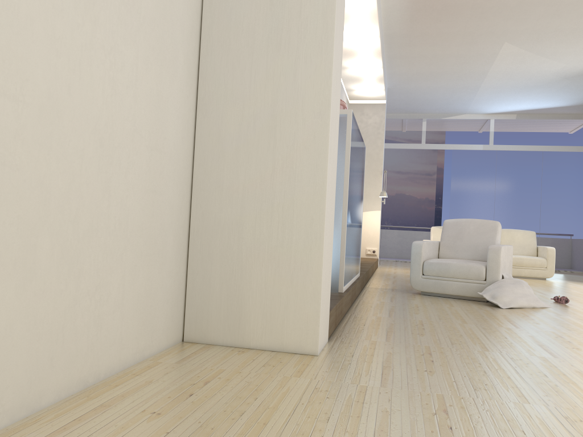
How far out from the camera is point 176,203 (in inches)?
98.6

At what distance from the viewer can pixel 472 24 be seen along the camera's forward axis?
22.8 feet

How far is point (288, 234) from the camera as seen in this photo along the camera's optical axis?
8.36 feet

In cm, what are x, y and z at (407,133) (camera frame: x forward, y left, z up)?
(1881, -434, 317)

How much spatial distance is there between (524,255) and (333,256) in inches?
260

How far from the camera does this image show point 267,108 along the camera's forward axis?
2.60 meters

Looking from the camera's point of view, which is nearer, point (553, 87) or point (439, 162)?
point (553, 87)

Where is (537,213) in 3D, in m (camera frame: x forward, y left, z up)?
(11.58, -5.63, 0.12)

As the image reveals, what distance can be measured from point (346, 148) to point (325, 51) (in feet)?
4.44

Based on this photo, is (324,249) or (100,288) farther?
(324,249)

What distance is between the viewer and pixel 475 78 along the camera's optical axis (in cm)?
928

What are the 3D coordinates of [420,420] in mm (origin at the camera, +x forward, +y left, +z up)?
(1688, -431, -677)

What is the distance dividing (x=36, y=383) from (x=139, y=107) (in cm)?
113

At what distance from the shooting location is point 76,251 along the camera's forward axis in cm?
175

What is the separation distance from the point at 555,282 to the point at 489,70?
12.3 ft

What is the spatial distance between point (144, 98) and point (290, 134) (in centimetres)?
75

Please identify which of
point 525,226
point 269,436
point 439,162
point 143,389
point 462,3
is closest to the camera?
point 269,436

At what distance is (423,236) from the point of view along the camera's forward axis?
13145mm

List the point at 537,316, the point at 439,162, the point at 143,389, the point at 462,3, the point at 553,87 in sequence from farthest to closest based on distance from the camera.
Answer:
1. the point at 439,162
2. the point at 553,87
3. the point at 462,3
4. the point at 537,316
5. the point at 143,389

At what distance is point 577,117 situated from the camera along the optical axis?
1144cm

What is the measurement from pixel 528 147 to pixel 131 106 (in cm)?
1143

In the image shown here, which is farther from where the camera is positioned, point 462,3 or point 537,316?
point 462,3

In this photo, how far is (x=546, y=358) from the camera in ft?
8.90
